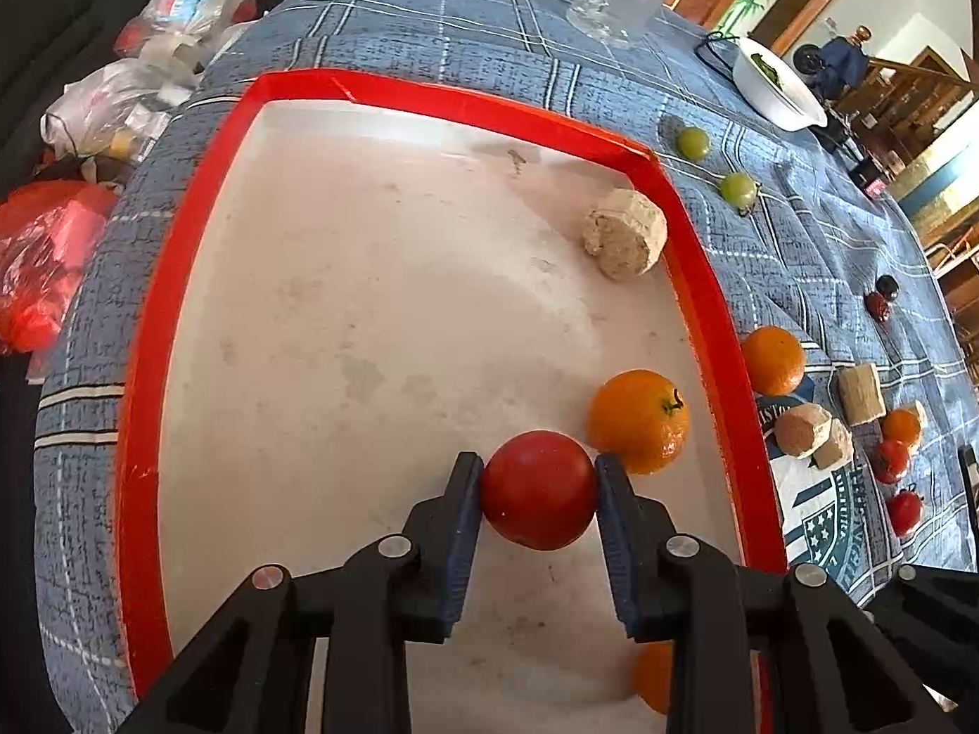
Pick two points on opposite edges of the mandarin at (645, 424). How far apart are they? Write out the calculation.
Physical span ≈ 3.4 cm
Edges: (599, 389), (680, 450)
Span in the image = √((680 - 599)² + (450 - 389)²) = 101 px
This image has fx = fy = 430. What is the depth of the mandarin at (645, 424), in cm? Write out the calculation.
Distance from the camera = focal length · physical span / span in the image = 430 · 3.4 / 101 = 14.5 cm
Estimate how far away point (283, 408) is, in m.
0.11
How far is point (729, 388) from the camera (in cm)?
16.7
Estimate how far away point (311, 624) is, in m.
0.06
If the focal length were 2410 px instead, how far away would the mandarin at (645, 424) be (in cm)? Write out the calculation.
Distance from the camera = focal length · physical span / span in the image = 2410 · 3.4 / 101 = 81.1 cm
